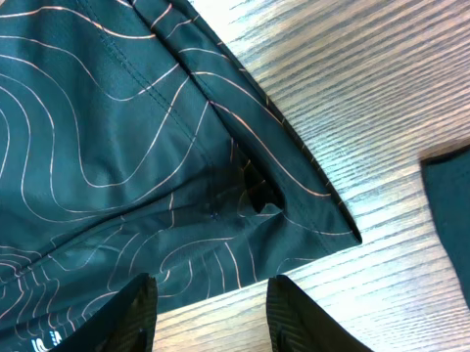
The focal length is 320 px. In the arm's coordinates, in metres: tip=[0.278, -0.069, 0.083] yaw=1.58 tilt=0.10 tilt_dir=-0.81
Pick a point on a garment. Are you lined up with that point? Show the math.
Garment: at (106, 162)
Spot straight below the gripper: (223, 165)
Offset right in the picture ~ -0.061 m
Offset up in the picture ~ 0.002 m
Picture right, in the arm's axes = (cos(yaw), sin(yaw)) = (cos(1.58), sin(1.58)) = (-0.009, 1.000)
Picture up, in the arm's axes = (-sin(yaw), cos(yaw)) = (-1.000, -0.009)
Move = offset right * picture right + offset up * picture up = -0.061 * (-0.009, 1.000) + 0.002 * (-1.000, -0.009) = (-0.001, -0.061) m
Goal = tip + move = (0.278, -0.069) + (-0.001, -0.061) = (0.277, -0.130) m
Distance to move = sqrt((-0.001)**2 + (-0.061)**2) = 0.061 m
Lined up (within 0.02 m)? 0.061 >= 0.02, so no
